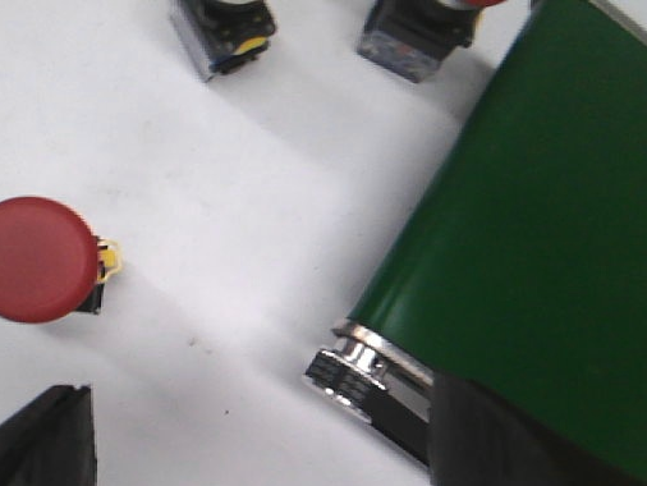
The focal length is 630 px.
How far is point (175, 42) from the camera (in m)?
0.28
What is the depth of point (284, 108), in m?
0.28
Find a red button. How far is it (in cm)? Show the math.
Pixel: (28, 250)
Edge pixels: (30, 197), (30, 322)
Span in the image = 322 - 197 = 125 px
Real span ≈ 3.7 cm
Depth = focal length * real span / span in the image = 630 * 3.7 / 125 = 18.6 cm
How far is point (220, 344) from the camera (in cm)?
26.9
